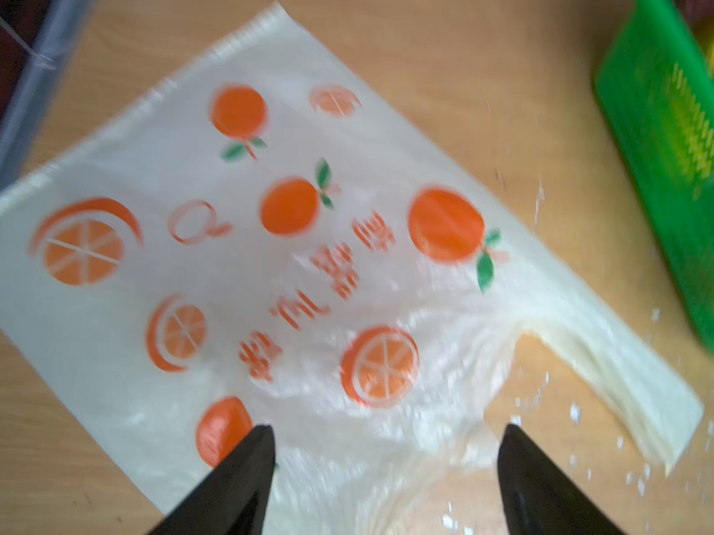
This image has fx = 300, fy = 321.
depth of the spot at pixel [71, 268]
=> 0.232m
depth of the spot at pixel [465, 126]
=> 0.294m
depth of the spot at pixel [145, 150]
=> 0.254m
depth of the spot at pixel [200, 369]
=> 0.214m
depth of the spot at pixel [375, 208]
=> 0.232m
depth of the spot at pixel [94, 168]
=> 0.250m
